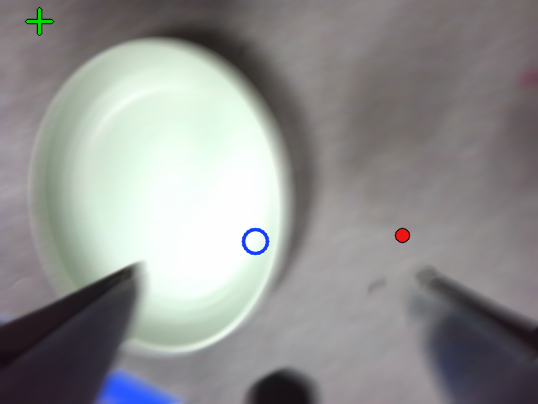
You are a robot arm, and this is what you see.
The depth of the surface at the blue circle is 25 centimeters.
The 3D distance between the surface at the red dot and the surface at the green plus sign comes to 32 centimeters.
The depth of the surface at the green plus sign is 31 centimeters.
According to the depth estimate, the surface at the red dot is 22 centimeters from the camera.
